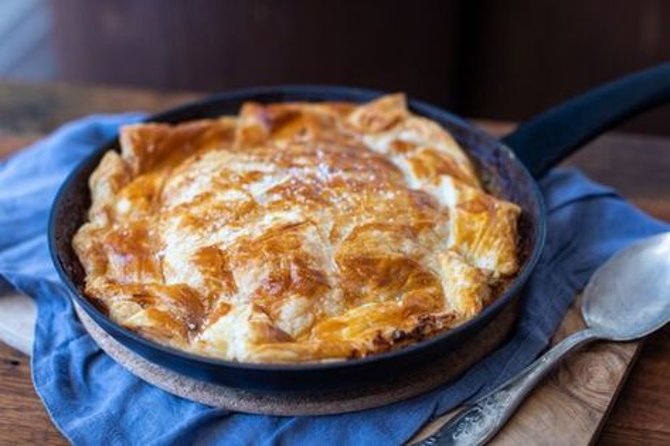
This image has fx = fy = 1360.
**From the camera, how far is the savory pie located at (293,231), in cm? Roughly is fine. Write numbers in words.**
Seventy-two centimetres.

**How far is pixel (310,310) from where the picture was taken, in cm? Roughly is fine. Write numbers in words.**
Sixty-nine centimetres.

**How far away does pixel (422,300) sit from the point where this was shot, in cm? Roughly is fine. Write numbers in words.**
Sixty-nine centimetres.

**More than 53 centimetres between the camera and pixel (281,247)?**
Yes.

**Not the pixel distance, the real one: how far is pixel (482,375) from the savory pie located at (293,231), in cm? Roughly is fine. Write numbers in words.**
Twelve centimetres.

